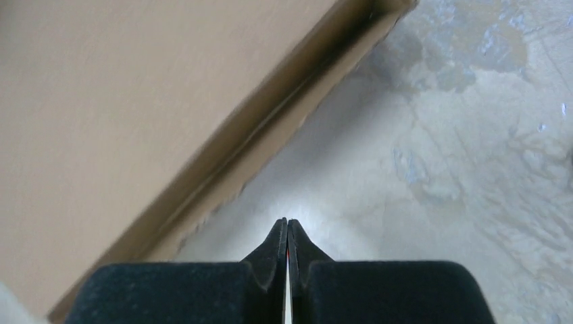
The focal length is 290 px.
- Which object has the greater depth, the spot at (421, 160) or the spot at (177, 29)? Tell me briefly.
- I think the spot at (421, 160).
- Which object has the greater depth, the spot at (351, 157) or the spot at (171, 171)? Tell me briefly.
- I think the spot at (351, 157).
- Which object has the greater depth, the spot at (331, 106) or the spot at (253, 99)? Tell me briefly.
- I think the spot at (331, 106).
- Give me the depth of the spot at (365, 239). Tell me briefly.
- That's 18.7 cm.
